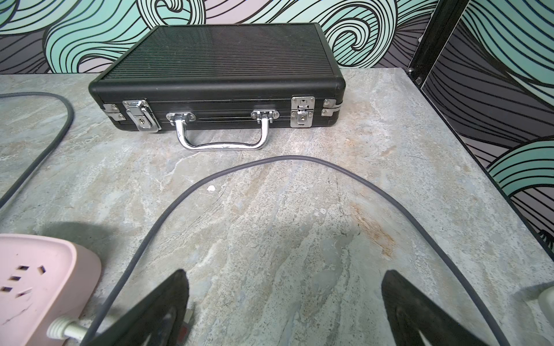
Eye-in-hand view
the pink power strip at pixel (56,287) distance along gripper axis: 0.021 metres
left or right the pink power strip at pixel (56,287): Left
